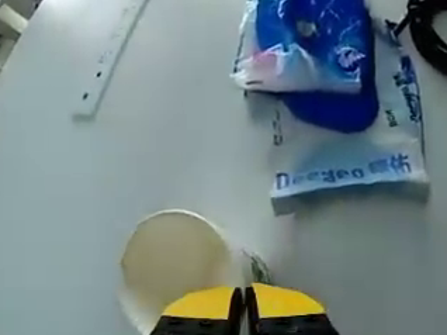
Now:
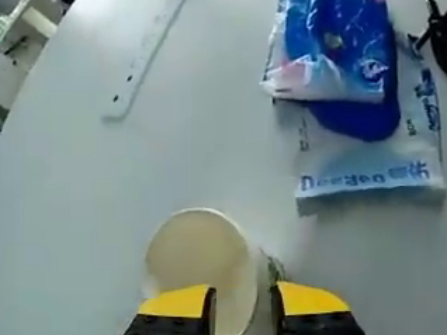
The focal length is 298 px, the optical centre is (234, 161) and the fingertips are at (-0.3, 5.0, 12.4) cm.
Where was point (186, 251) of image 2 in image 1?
[163, 254]
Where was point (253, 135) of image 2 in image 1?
[225, 130]
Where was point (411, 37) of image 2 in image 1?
[389, 23]
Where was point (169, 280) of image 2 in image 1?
[148, 285]
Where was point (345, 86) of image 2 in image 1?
[319, 76]
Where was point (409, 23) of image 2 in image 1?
[387, 9]
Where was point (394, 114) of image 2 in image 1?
[372, 105]
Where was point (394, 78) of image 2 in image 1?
[371, 66]
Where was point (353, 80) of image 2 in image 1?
[328, 70]
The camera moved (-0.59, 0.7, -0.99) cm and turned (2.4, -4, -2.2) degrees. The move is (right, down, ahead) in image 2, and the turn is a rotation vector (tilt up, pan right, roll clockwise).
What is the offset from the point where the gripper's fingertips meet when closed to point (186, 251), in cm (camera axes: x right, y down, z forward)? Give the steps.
Match in image 1: (163, 254)
Lens distortion: too large to triangulate
Estimated depth: about 15.3 cm
Right of the camera: about -2.6 cm
Down from the camera: about 4.8 cm
From the fingertips = (right, down, depth) - fingertips = (-2.6, 4.8, 15.3) - (-0.3, 5.0, 12.4) = (-2.3, -0.2, 2.9) cm
If I closed now, would that point be between the fingertips? no
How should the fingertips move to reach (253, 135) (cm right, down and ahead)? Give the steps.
Match in image 1: (225, 130)
Lens distortion: small
Corrected for the turn = (225, 130) rotated by (-2.4, 4, 2.2) degrees = (247, 143)
Parallax in y = 143 - 135 = 8 px, too small to triangulate
Estimated depth: about 25.6 cm
Right of the camera = (x - centre x) * depth / focal length = (253 - 234) * 25.6 / 298 = 1.6 cm
Down from the camera = (y - centre y) * depth / focal length = (135 - 161) * 25.6 / 298 = -2.2 cm
From the fingertips = (right, down, depth) - fingertips = (1.6, -2.2, 25.6) - (-0.3, 5.0, 12.4) = (1.9, -7.2, 13.2) cm
If I closed now, would that point be between the fingertips? no
